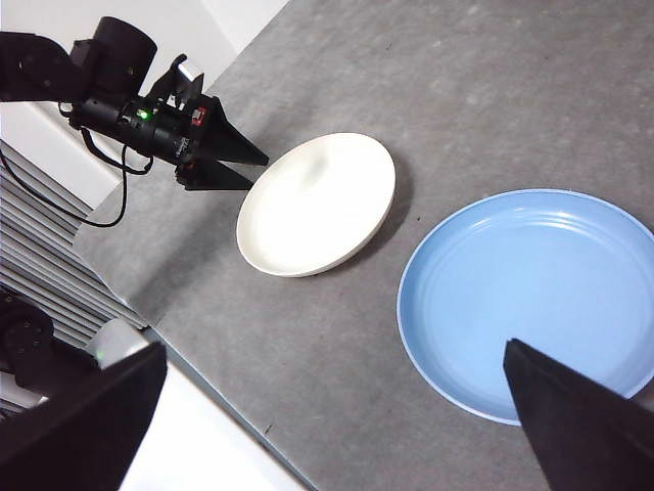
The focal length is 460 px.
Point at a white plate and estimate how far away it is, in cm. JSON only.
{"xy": [318, 205], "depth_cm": 54.0}
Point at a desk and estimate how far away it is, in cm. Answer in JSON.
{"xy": [491, 92], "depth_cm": 51.8}
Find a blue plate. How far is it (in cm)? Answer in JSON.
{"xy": [531, 301], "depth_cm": 36.7}
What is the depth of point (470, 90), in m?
0.534
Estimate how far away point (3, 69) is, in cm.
37.6
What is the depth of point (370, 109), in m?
0.597
